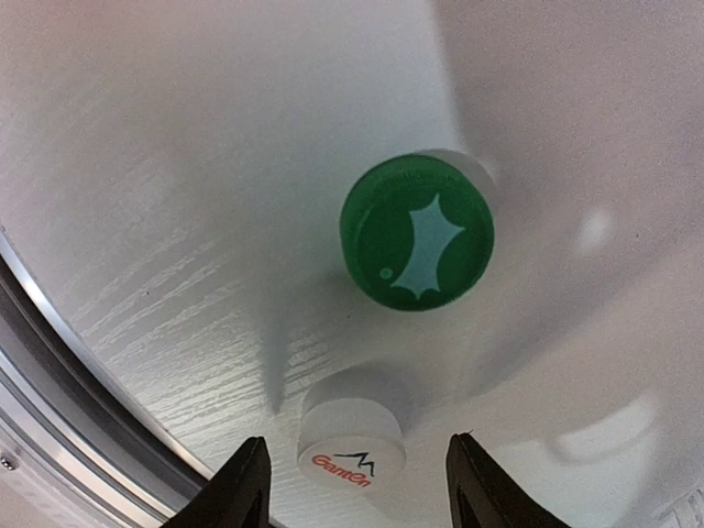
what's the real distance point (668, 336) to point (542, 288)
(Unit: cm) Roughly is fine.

about 7 cm

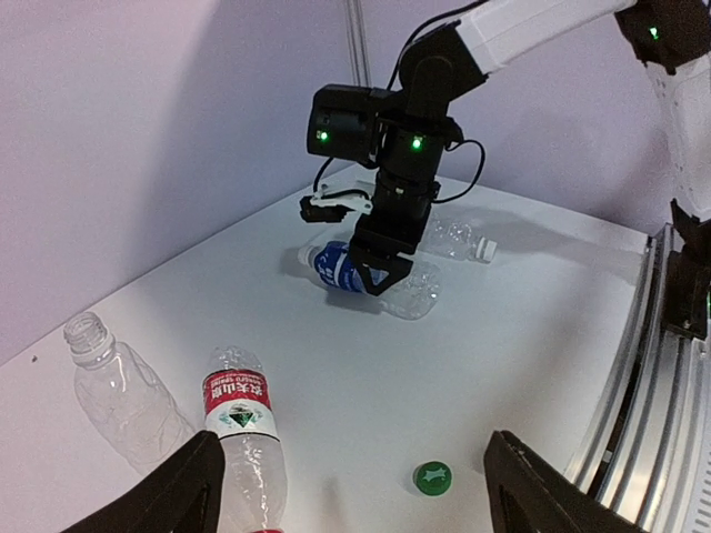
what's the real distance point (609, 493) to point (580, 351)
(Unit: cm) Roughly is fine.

about 17 cm

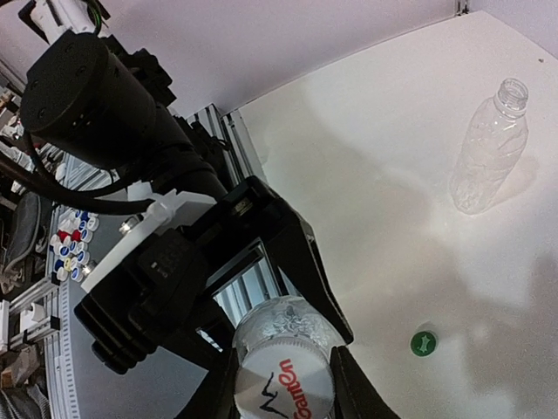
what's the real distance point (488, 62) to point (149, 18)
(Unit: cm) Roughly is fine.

about 67 cm

